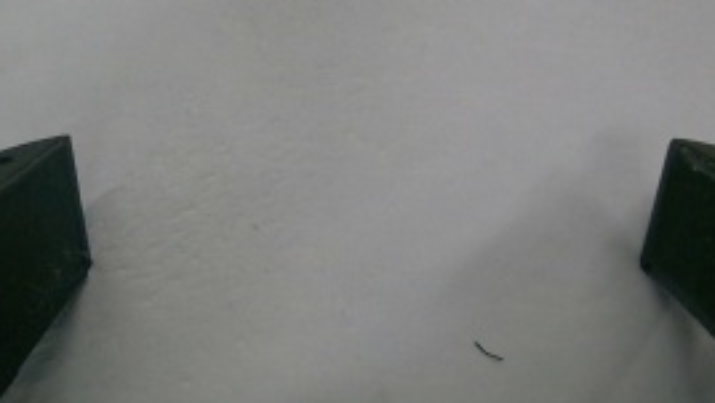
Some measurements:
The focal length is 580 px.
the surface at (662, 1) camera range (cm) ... 12.2
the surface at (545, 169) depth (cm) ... 10.6
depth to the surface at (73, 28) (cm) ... 11.0
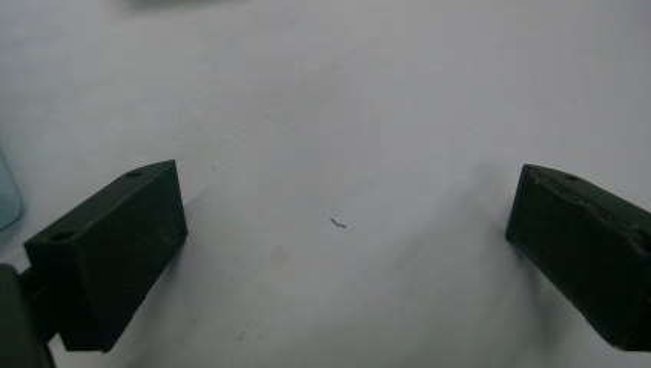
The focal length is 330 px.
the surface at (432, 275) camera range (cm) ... 9.2
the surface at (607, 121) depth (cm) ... 11.6
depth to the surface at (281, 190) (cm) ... 10.2
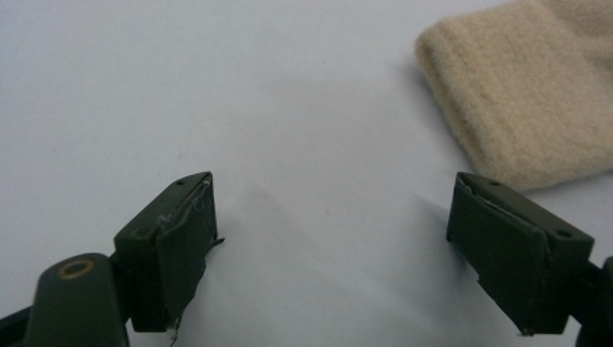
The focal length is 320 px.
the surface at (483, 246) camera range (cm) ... 7.5
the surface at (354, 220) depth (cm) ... 10.7
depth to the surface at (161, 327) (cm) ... 6.3
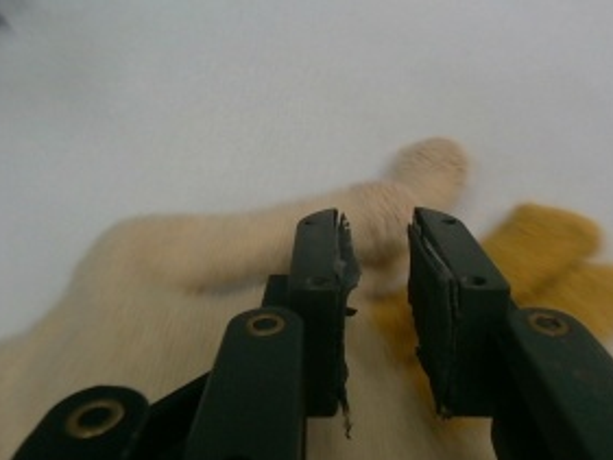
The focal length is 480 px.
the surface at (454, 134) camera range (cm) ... 15.8
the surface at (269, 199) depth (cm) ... 15.5
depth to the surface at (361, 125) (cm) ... 16.5
